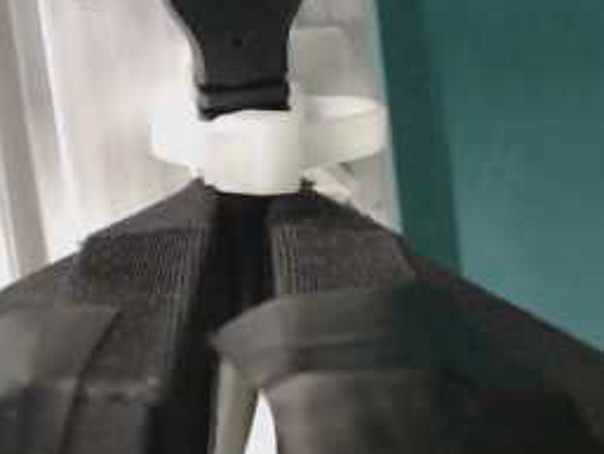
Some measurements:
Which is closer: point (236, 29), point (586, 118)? point (236, 29)
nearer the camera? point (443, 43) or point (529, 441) point (529, 441)
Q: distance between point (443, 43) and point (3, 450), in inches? 5.5 inches
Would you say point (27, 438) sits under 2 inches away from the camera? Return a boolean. false
